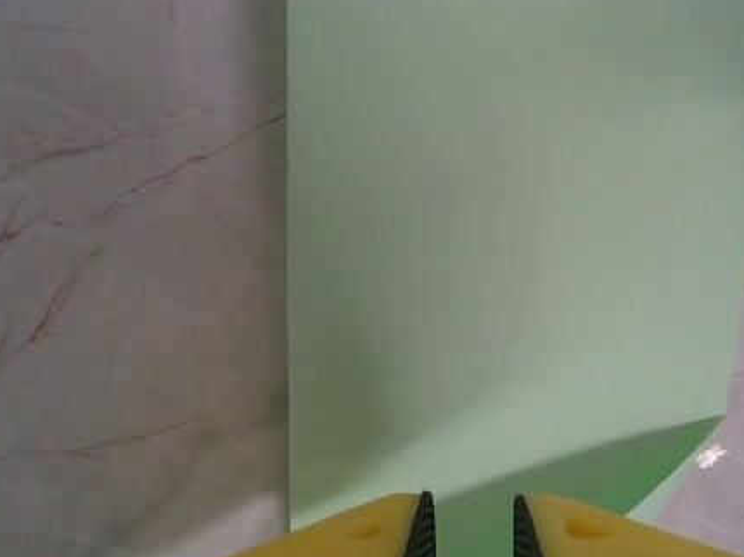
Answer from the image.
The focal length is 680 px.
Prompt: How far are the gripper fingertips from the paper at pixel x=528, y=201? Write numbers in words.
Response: two inches

